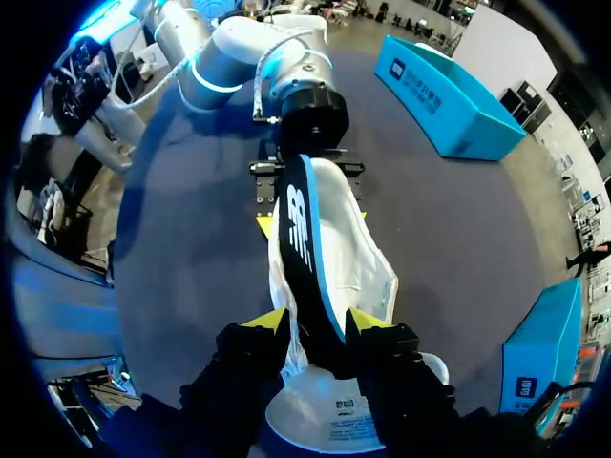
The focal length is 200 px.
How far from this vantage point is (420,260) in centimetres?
25.9

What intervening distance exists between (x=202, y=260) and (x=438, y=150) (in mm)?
463

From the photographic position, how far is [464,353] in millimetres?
213

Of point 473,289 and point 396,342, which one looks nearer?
point 396,342

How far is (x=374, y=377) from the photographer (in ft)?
0.199

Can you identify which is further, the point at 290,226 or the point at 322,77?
the point at 322,77

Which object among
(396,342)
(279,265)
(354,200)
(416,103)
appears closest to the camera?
(396,342)

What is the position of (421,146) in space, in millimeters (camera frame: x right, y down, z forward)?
(208, -179, 342)

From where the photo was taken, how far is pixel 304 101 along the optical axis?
152mm

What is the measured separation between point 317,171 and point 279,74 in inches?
7.22

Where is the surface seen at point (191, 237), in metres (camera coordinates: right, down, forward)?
(-0.174, 0.003, 0.235)

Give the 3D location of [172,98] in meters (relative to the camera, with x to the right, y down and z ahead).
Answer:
(-0.403, -0.374, 0.343)

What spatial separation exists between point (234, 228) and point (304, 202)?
0.153 metres

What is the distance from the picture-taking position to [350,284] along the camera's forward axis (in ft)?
0.637

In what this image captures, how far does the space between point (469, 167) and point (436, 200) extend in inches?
7.11

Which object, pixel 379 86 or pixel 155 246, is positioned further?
pixel 379 86

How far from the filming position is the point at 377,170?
30.3 cm

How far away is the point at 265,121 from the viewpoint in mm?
223

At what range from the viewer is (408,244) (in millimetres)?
264

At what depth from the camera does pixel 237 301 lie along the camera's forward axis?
21.7 centimetres

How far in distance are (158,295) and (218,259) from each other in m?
0.110

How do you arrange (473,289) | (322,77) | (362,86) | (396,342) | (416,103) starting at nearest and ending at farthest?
(396,342)
(322,77)
(473,289)
(416,103)
(362,86)

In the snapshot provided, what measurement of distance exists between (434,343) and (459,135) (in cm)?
35.8
